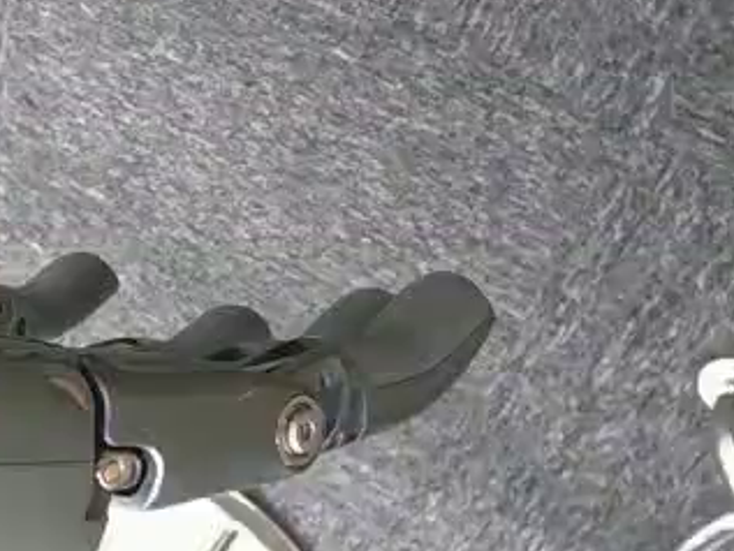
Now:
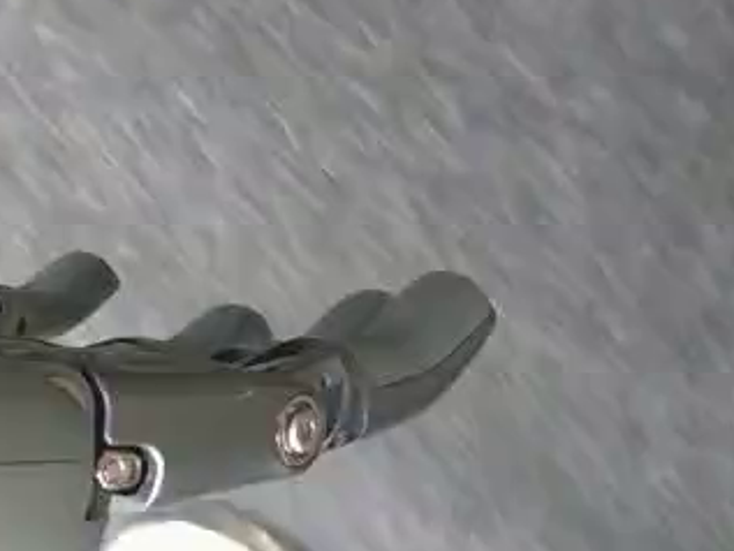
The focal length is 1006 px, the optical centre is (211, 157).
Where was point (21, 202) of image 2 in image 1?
[2, 146]
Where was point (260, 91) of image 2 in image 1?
[239, 46]
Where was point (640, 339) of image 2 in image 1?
[598, 311]
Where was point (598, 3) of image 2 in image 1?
out of view
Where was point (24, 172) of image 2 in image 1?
[5, 116]
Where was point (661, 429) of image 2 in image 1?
[614, 400]
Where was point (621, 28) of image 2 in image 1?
[597, 2]
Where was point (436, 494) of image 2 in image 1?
[393, 453]
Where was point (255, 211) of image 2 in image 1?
[230, 166]
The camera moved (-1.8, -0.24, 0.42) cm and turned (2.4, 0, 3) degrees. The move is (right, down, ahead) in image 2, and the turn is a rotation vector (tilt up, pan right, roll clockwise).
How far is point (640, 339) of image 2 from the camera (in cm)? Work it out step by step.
Match in image 1: (598, 311)
Lens distortion: small
Corrected for the turn = (598, 311) rotated by (-2.4, 0, -3) degrees = (609, 334)
Parallax in x = 609 - 640 = -31 px
Pixels from centre = 609 - 211 = 398 px
Depth = (focal length × move right - pixels from centre × move ahead) / parallax = (1006 × (-1.8) - 398 × 0.42) / (-31) = (-1810.8 - 167.16) / (-31) = -1977.96 / (-31) = 63.8 cm
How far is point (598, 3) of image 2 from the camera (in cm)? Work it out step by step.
Match in image 1: out of view, so can't triangulate
Estimated depth ≈ 57.7 cm
